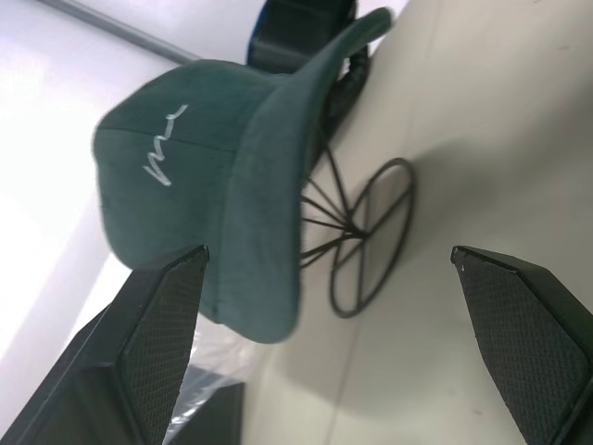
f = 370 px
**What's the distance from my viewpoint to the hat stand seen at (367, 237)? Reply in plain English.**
Roughly 0.329 meters.

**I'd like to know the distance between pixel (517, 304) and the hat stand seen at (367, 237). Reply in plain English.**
Around 0.254 meters, point to point.

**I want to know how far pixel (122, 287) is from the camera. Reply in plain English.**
Somewhere near 0.070 meters.

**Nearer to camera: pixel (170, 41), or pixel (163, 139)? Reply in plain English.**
pixel (163, 139)

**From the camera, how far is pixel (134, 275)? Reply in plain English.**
I'd estimate 0.074 meters.

